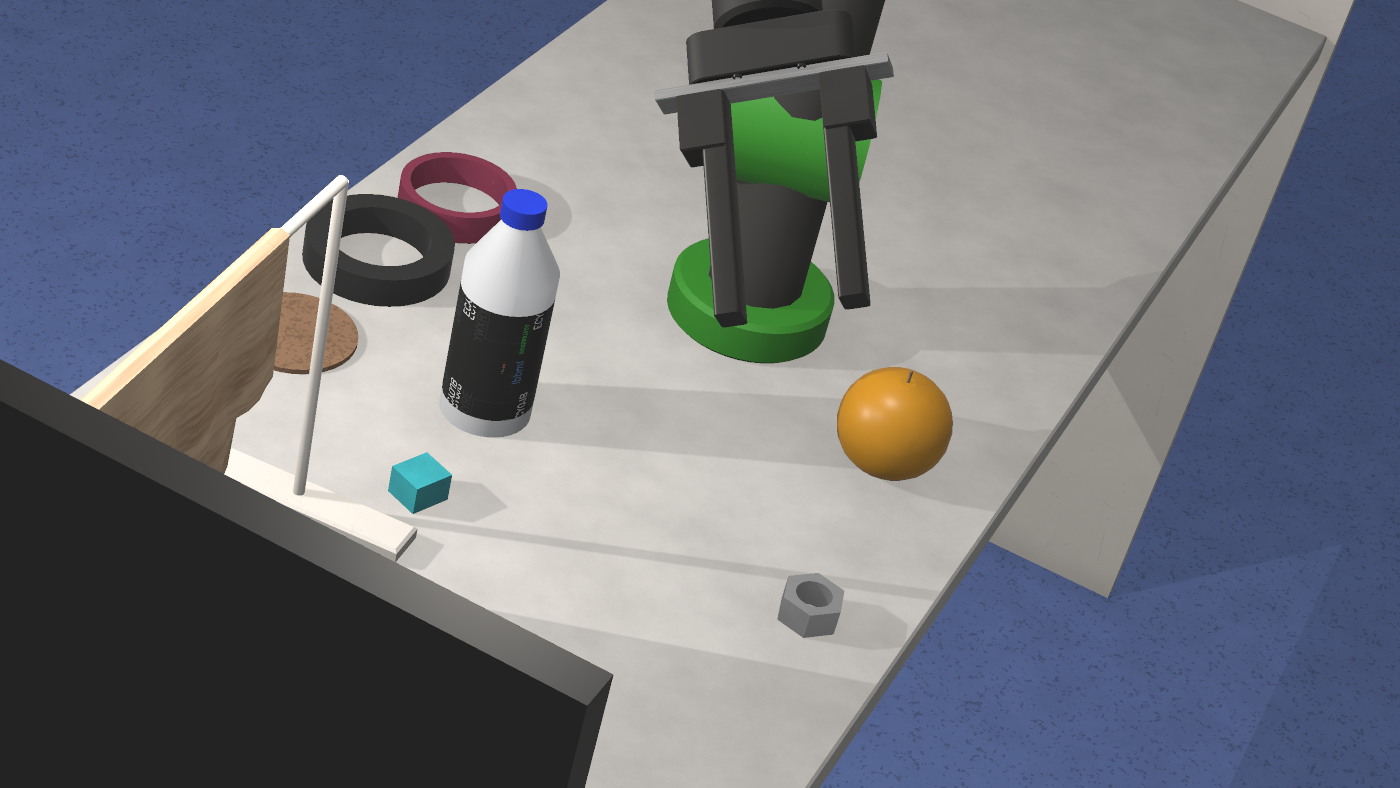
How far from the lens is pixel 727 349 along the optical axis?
6.032 ft

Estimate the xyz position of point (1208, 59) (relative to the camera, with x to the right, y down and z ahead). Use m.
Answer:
(0.496, -0.326, 2.402)

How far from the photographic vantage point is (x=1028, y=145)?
219.5 centimetres

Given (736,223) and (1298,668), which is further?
(1298,668)

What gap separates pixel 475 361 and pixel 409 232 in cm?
23.0

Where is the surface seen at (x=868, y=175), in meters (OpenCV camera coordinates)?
(0.143, -0.186, 2.097)

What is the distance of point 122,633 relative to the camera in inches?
38.45

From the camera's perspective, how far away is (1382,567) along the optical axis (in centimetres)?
311.4

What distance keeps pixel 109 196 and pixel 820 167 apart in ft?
5.460

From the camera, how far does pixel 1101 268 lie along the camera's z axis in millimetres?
2056

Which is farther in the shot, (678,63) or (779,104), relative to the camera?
(678,63)

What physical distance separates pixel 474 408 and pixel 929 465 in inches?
12.71

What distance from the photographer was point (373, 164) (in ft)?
11.049

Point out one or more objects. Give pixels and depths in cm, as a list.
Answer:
- block (419, 483): 162.6 cm
- nut (807, 614): 160.5 cm

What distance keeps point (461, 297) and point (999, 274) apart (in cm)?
53.7

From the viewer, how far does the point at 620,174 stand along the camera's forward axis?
6.620ft

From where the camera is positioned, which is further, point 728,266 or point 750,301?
point 750,301

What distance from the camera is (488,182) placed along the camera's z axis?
6.390 feet
